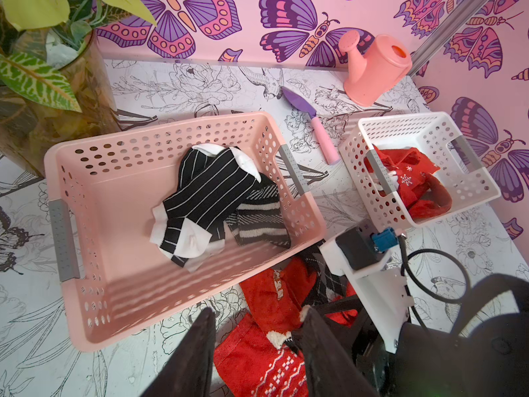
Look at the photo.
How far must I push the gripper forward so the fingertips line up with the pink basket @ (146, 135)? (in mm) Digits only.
236
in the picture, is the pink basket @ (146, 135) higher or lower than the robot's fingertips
higher
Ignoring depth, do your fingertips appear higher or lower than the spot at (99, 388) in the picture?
higher
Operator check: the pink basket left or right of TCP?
left
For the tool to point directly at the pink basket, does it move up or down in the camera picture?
up
